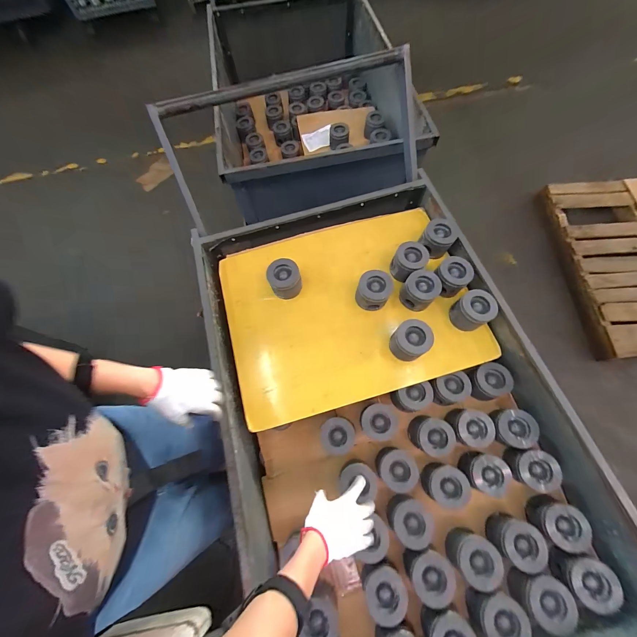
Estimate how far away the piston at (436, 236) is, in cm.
76.9
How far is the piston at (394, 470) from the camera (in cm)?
65.1
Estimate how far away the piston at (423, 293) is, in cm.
70.9
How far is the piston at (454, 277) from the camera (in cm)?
72.3
